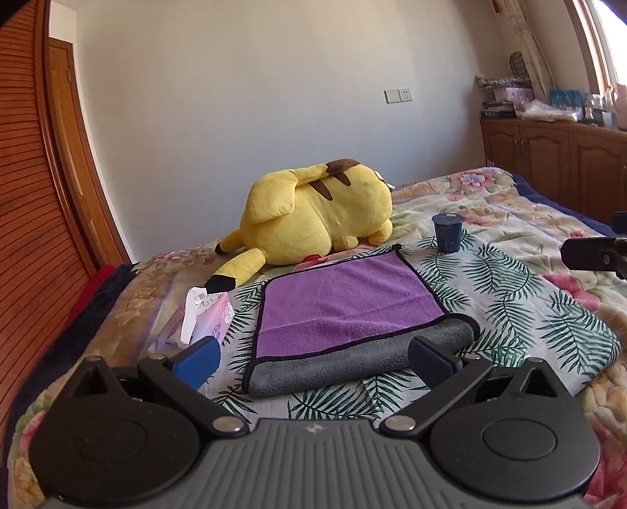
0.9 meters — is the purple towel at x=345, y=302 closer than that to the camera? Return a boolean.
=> true
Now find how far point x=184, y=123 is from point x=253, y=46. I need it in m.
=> 0.608
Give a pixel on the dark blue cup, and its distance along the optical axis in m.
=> x=448, y=232, 0.534 meters
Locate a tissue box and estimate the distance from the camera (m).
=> x=204, y=321, 0.421 meters
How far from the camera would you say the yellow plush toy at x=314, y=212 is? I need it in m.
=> 0.691
